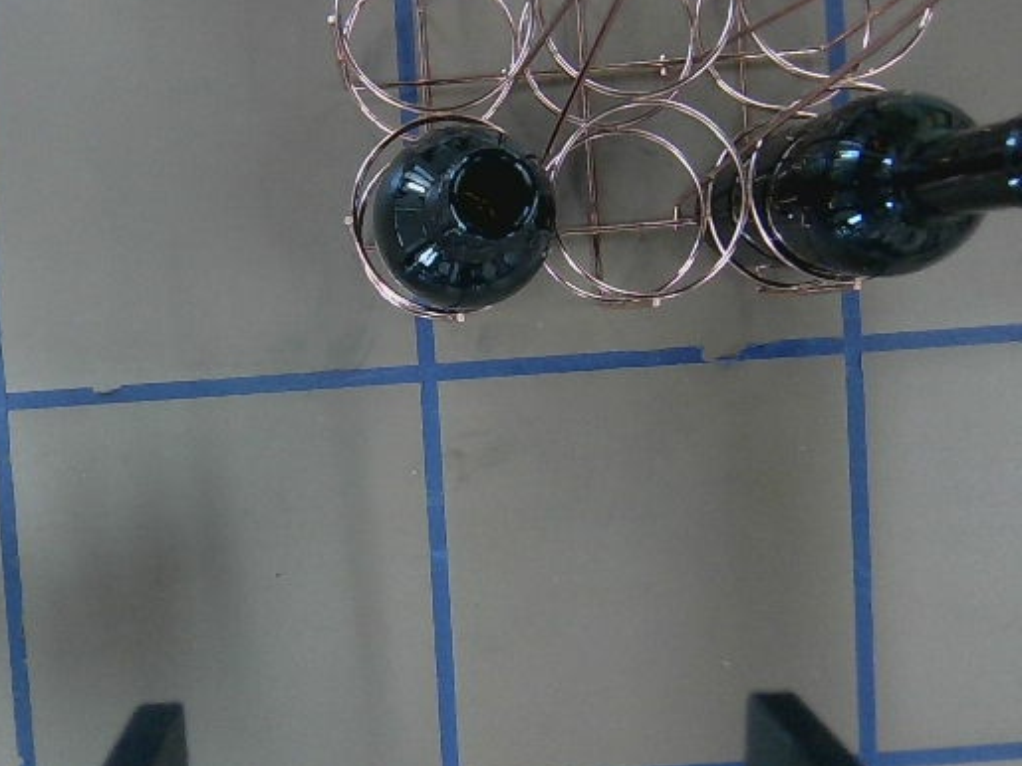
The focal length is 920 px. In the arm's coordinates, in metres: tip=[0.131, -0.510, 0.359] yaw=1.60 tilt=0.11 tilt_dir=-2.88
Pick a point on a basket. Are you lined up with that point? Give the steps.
Basket: pixel (626, 24)
Going straight down, the gripper lands at: (431, 490)
Gap right in the picture ≈ 0.113 m
Gap up in the picture ≈ 0.259 m
Picture right, in the arm's axes = (cos(yaw), sin(yaw)) = (cos(1.60), sin(1.60)) = (-0.029, 1.000)
Picture up, in the arm's axes = (-sin(yaw), cos(yaw)) = (-1.000, -0.029)
Move = gap right × picture right + gap up × picture up = 0.113 × (-0.029, 1.000) + 0.259 × (-1.000, -0.029) = (-0.262, 0.105) m
Target = tip + move = (0.131, -0.510) + (-0.262, 0.105) = (-0.131, -0.405) m
Distance to move = √((-0.262)² + 0.105²) = 0.282 m
Lined up (within 0.02 m)? 0.282 ≥ 0.02, so no
